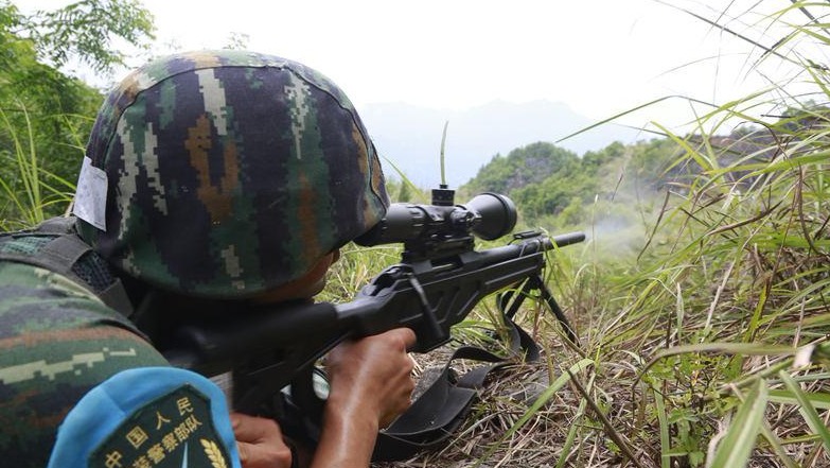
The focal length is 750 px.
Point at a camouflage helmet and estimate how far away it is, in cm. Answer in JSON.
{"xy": [228, 173], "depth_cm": 60.7}
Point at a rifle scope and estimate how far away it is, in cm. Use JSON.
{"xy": [443, 222], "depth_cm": 86.4}
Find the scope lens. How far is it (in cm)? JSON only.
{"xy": [493, 215], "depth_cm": 98.1}
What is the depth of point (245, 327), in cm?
62.6
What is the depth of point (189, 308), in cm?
63.5
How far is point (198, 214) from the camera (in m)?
0.604
